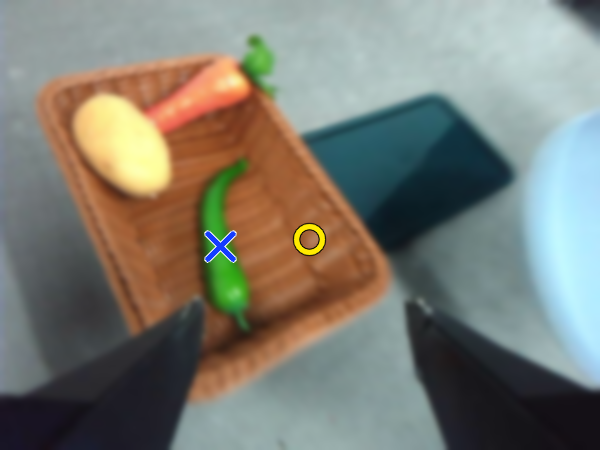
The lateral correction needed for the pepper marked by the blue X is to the left.
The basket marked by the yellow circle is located 25.9 centimeters from the end effector's fingertips.
